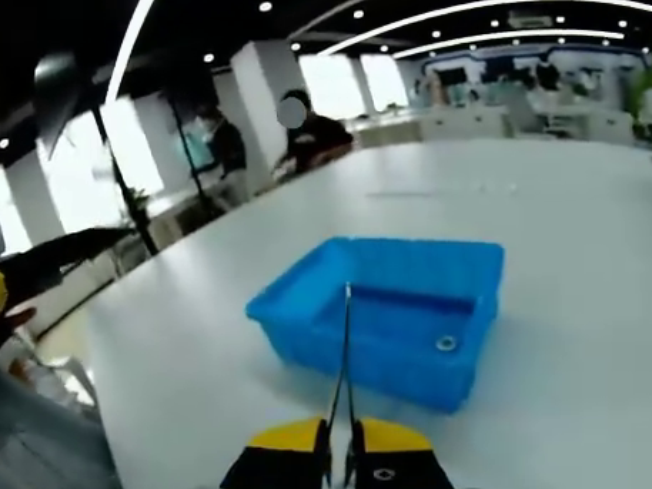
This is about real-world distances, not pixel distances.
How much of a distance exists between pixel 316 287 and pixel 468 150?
722mm

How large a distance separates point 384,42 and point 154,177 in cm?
461.2

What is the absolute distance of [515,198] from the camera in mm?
396

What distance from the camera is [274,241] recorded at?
50.9cm

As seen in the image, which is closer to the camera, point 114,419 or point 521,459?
point 521,459

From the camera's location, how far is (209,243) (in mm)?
643

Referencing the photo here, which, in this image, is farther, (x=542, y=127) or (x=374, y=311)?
(x=542, y=127)

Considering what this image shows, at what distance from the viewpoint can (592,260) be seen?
21.6 centimetres

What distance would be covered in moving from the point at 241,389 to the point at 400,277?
0.548 ft

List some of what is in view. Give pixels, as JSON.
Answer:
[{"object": "container", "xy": [306, 321]}]

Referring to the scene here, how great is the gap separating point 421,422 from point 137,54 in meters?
4.00

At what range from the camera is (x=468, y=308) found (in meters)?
0.22

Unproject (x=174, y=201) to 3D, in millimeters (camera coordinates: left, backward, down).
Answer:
(1185, -2147, -354)

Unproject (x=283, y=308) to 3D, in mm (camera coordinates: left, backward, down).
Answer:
(36, -247, 53)

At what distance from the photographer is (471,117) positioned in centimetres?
219.4

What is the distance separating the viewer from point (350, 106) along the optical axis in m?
5.13

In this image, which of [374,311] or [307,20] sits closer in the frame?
[374,311]

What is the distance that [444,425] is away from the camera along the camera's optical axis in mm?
142
